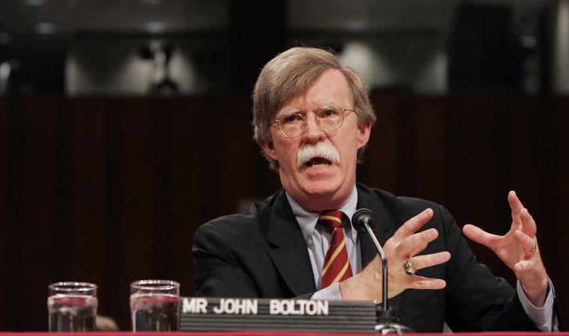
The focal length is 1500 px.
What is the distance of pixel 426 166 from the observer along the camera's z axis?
378 inches

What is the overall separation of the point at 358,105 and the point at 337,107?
0.59 ft

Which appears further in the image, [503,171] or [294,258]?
[503,171]

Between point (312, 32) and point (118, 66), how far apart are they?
4.21 ft

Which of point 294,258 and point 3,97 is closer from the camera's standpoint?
point 294,258

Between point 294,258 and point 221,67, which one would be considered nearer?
point 294,258

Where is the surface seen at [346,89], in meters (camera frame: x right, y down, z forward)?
(0.17, -0.21, 4.07)

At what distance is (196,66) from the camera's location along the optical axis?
9846 mm

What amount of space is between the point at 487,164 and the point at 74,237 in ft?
8.70

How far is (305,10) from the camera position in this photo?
9.84 metres

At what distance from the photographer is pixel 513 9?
973 cm

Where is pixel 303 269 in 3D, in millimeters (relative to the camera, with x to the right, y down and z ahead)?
(47, 249, 3695)

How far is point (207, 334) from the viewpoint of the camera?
2088 millimetres

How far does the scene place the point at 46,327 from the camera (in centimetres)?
918

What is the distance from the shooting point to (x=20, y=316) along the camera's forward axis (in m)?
9.32

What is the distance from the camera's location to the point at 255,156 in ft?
31.7

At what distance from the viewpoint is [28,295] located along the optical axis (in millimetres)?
9347

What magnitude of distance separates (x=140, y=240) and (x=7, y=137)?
1084 millimetres

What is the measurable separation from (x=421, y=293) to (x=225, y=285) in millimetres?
495

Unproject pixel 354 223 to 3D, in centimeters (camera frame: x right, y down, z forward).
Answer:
(15, 12, 314)

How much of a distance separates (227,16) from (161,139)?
95cm
